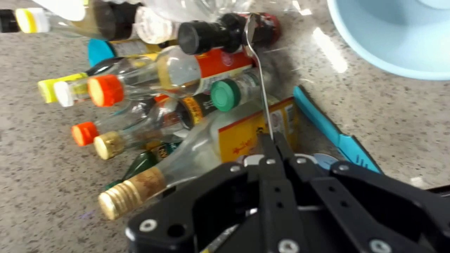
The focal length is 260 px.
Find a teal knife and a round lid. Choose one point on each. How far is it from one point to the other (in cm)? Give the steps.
Teal knife: at (346, 142), depth ≈ 35.7 cm
Round lid: at (225, 92), depth ≈ 32.7 cm
Offset in the image plane ≈ 17.9 cm
Depth offset = 35.7 - 32.7 = 3.0 cm
Total distance = √(offset in the image plane² + depth offset²) = √(17.9² + 3.0²) = 18.1 cm
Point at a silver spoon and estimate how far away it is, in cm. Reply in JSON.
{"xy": [250, 24], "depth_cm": 32.0}
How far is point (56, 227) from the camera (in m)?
0.376
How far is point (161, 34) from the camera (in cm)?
34.9
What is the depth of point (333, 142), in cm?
36.9
